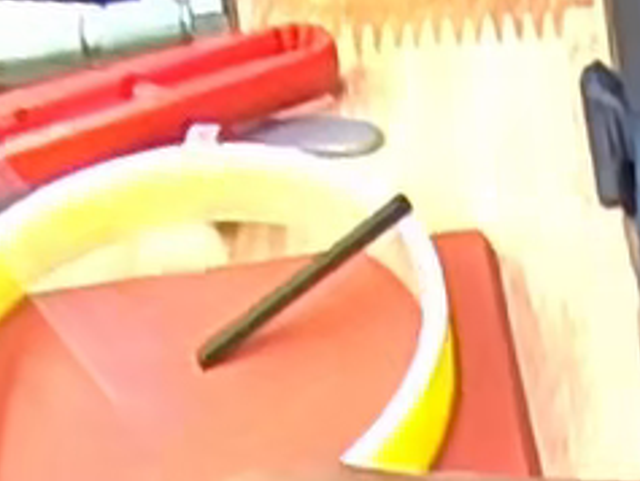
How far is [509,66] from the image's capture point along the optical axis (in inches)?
13.48

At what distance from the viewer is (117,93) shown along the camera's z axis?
0.325m

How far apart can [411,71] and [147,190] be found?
0.066 metres

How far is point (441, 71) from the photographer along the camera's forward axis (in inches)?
13.40

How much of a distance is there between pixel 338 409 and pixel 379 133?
0.067 meters

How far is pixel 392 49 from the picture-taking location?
347 mm

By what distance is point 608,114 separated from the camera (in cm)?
32.5

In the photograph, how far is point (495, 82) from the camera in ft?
1.110

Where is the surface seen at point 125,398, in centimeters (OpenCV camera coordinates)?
(-3.0, 2.4, 28.2)

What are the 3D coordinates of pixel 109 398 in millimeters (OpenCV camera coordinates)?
(-32, 24, 282)

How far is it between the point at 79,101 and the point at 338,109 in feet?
0.158

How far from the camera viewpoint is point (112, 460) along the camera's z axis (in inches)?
10.86

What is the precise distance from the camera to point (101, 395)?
0.926 ft

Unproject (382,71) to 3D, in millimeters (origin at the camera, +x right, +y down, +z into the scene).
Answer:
(12, -32, 343)

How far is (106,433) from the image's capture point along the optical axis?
27.9cm
